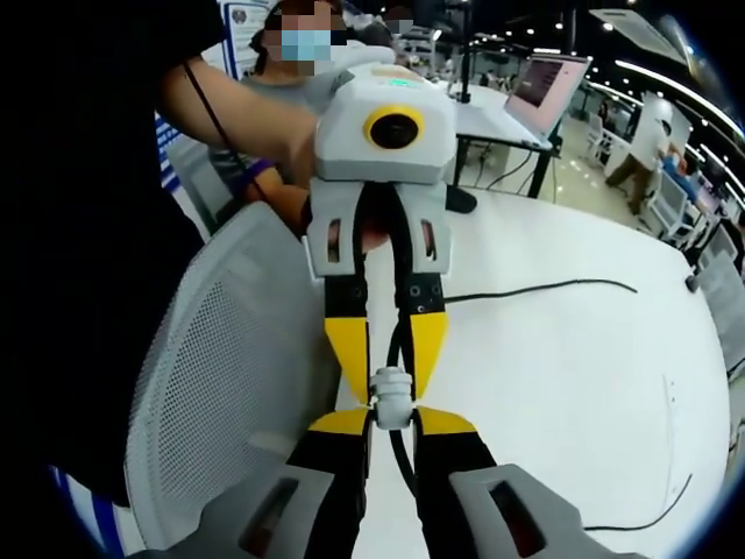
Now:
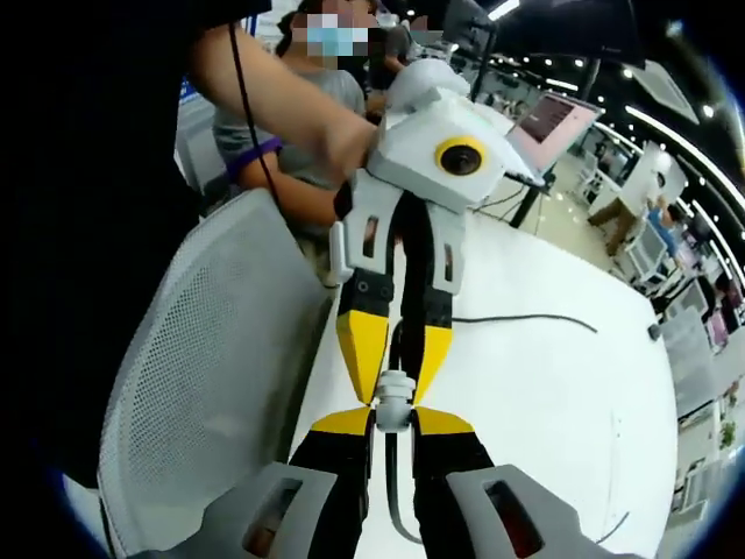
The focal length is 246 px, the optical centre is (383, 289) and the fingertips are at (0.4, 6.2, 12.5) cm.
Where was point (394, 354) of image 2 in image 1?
[395, 346]
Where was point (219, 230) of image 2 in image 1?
[223, 248]
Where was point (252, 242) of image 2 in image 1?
[259, 255]
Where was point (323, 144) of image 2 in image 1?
[287, 156]
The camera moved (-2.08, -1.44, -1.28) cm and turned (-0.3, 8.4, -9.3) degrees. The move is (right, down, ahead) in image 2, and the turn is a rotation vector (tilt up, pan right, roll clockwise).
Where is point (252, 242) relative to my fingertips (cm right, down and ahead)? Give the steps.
Match in image 1: (259, 255)
Lens distortion: too large to triangulate
Depth: about 24.4 cm
Right of the camera: about -14.6 cm
Down from the camera: about -5.2 cm
Offset = (right, down, depth) - fingertips = (-14.6, -5.2, 24.4) - (0.4, 6.2, 12.5) = (-15.0, -11.4, 11.9) cm
Between the fingers? no
